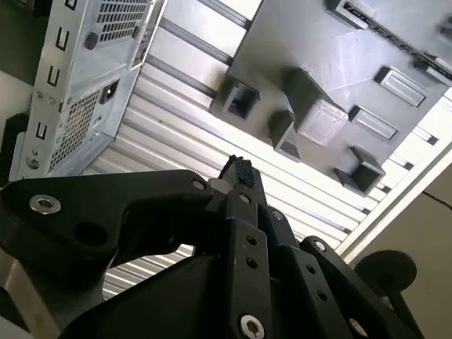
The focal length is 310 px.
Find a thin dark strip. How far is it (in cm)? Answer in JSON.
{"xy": [155, 62], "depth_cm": 33.1}
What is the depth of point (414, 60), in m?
0.313
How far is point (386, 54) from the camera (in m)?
0.312
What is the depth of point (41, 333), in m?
0.062
